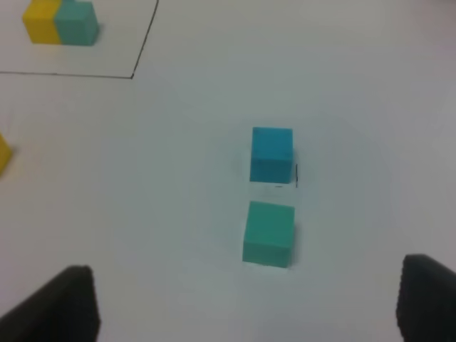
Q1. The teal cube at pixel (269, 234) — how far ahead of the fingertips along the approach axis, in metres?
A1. 0.216 metres.

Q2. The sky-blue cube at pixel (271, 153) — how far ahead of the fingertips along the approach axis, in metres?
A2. 0.292 metres.

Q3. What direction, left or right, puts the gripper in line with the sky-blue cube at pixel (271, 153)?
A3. Right.

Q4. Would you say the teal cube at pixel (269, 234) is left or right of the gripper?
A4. Right.

